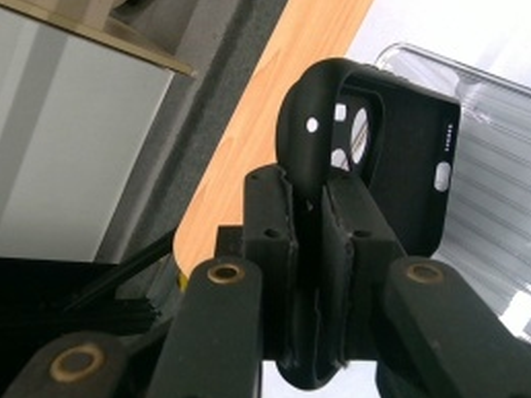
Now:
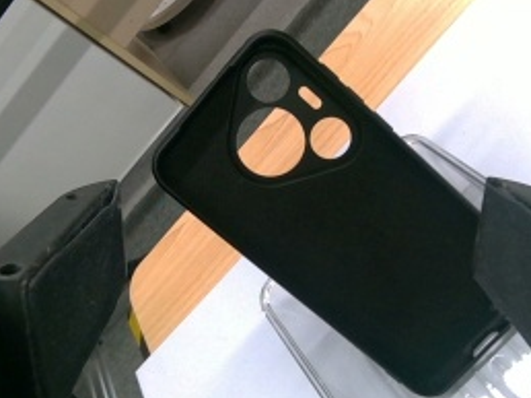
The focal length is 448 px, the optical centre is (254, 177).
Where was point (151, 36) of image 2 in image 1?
[123, 11]
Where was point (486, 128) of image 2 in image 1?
[468, 18]
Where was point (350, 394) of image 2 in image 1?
hidden
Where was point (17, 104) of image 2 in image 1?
[16, 114]
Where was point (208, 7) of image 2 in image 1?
out of view
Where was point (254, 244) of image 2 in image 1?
hidden
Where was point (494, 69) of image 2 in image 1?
out of view
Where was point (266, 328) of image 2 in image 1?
hidden
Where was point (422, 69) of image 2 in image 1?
out of view
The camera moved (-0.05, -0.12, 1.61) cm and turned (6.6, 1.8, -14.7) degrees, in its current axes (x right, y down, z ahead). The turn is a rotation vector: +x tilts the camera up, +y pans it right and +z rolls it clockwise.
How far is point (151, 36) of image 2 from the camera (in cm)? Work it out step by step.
Same point in image 1: (123, 11)
Lens distortion: small
Corrected for the turn = (123, 11) rotated by (-6.6, -1.8, 14.7) degrees = (152, 38)
Disparity in y = 38 − 36 = 2 px, too small to triangulate
Depth ≈ 188.2 cm
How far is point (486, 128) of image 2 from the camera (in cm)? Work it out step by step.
Same point in image 1: (468, 18)
Lens distortion: small
Corrected for the turn = (468, 18) rotated by (-6.6, -1.8, 14.7) degrees = (471, 130)
Disparity in x = 471 − 486 = -15 px
Pixels from centre = 471 − 254 = 217 px
Depth = (focal length × move right − pixels from centre × move ahead) ÷ disparity = (448 × (-0.05) − 217 × 1.61) ÷ (-15) = (-22.4 − 349.37) ÷ (-15) = -371.77 ÷ (-15) = 24.8 cm
